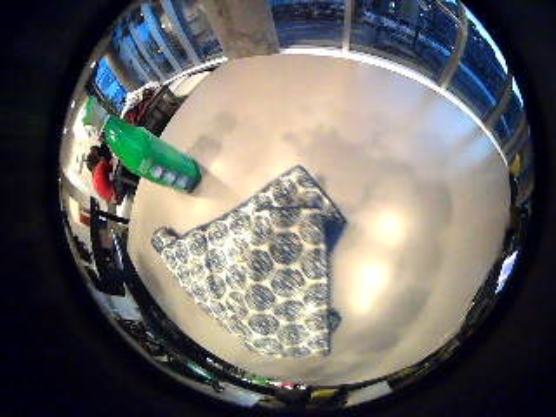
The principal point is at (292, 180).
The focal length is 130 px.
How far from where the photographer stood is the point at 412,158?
0.195m

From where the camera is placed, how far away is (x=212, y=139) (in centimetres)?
26.5

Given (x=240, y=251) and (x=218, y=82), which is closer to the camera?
(x=240, y=251)

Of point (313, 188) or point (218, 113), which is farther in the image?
point (218, 113)

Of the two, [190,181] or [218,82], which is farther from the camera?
[218,82]

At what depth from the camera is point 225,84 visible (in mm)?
356

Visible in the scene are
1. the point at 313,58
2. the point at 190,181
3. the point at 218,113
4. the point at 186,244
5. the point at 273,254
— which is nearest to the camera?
the point at 273,254

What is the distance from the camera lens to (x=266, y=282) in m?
0.120

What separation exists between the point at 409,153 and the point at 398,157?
0.031 metres

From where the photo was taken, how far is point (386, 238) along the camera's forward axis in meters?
0.155

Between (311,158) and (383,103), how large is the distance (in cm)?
23.7

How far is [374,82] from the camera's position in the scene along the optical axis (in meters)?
0.290

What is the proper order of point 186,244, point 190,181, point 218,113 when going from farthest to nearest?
point 218,113, point 190,181, point 186,244

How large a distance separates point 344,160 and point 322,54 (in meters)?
0.466

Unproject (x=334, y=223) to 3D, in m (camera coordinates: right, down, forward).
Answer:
(0.050, 0.064, 0.160)

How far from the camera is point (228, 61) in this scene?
1.444 ft

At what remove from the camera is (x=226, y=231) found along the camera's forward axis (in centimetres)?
18.1

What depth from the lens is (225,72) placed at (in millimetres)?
398

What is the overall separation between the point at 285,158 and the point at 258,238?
13.3cm

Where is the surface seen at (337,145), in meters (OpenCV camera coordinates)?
(0.073, -0.050, 0.222)

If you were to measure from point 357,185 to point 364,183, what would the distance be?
0.012 meters

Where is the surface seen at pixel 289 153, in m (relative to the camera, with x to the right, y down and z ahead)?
(-0.012, -0.035, 0.226)

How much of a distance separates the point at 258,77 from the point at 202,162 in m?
0.304
